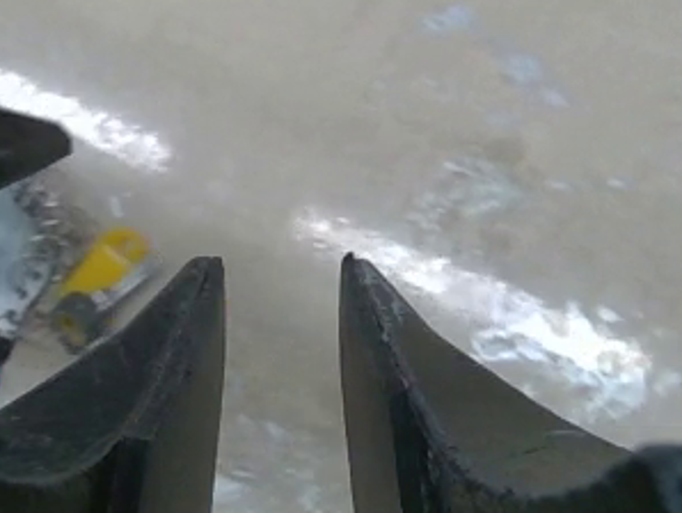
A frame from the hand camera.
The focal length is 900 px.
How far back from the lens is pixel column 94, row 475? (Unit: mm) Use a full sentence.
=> Pixel column 94, row 475 appears at a camera distance of 64 mm.
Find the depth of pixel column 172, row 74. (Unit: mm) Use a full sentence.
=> From where the picture was taken, pixel column 172, row 74 is about 384 mm away.
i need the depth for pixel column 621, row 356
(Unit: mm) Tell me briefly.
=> The depth of pixel column 621, row 356 is 364 mm.
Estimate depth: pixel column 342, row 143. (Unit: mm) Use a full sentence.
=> Pixel column 342, row 143 lies at roughly 377 mm from the camera.
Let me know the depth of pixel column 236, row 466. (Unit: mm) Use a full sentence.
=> Pixel column 236, row 466 lies at roughly 370 mm from the camera.
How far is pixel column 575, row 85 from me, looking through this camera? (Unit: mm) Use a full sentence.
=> Relative to the camera, pixel column 575, row 85 sits at a depth of 373 mm.
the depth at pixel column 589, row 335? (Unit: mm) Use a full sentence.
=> From where the picture was taken, pixel column 589, row 335 is about 365 mm away.
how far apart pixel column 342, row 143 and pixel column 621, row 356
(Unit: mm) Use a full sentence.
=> The vector from pixel column 342, row 143 to pixel column 621, row 356 has a length of 139 mm.
